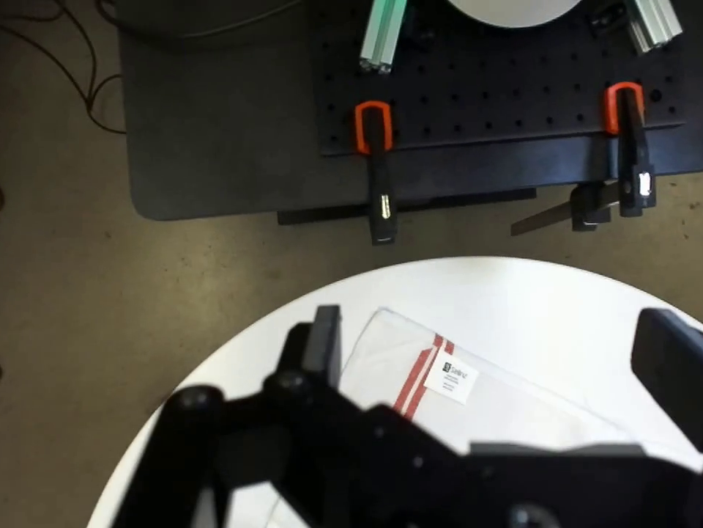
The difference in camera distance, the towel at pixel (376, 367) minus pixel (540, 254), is -73.7 cm.
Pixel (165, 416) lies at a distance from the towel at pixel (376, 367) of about 51.1 cm.
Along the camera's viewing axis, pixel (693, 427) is 12.8 cm out.
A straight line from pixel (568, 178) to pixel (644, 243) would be 104.0 cm long.
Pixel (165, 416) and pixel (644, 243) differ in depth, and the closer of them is pixel (165, 416).
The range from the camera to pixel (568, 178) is 44.6 cm.
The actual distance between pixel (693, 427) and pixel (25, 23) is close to 178.0 cm.
